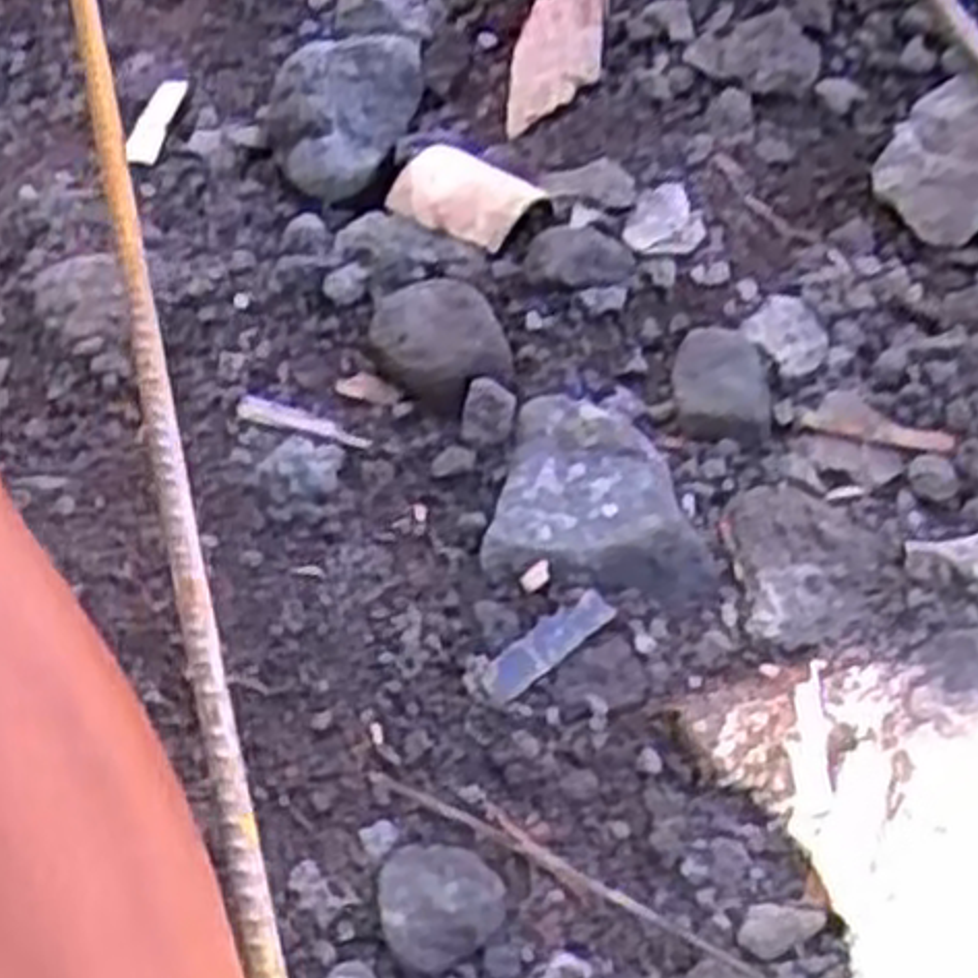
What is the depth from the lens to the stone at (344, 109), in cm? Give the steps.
Edges: (345, 37), (345, 204)
True size parallel to the image plane: about 7.6 cm
Size in the image = 204 - 37 = 167 px
Focal length: about 1600 px
Depth = focal length * true size / size in the image = 1600 * 7.6 / 167 = 72.8 cm
